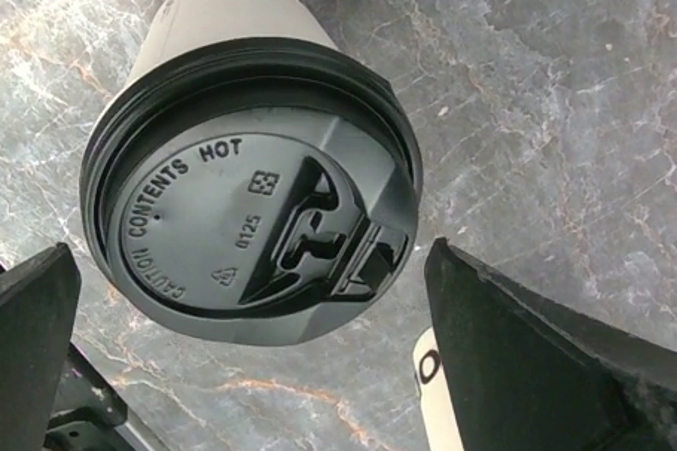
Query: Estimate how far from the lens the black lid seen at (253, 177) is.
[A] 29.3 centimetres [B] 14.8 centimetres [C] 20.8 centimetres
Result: [B]
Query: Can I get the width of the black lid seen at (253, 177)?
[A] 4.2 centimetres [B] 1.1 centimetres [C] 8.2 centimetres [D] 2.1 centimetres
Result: [C]
